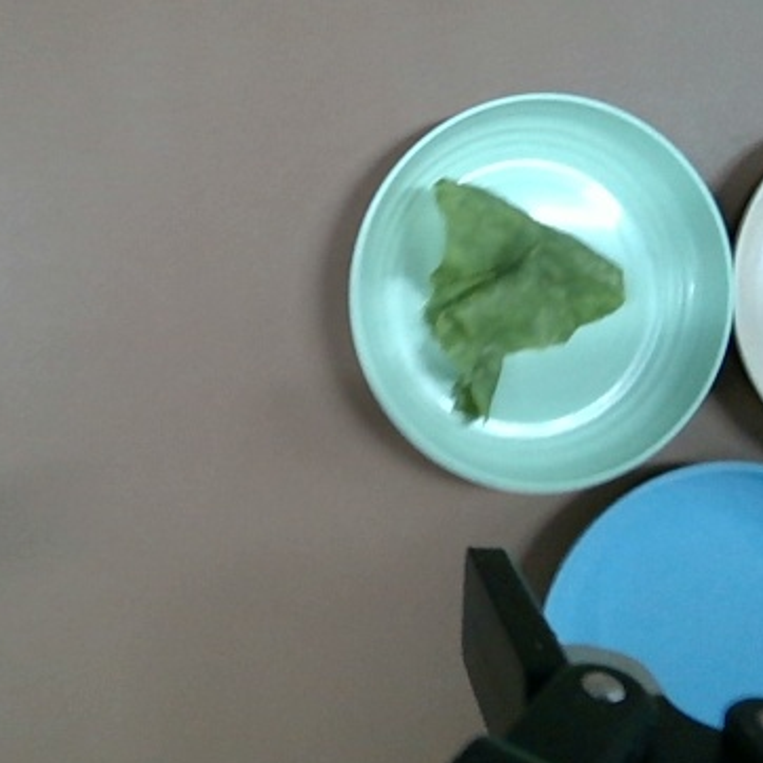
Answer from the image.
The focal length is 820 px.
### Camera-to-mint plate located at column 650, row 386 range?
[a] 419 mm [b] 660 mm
[a]

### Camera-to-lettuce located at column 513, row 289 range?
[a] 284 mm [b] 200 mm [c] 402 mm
[c]

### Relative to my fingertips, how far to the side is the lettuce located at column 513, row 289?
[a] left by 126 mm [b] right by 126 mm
[b]

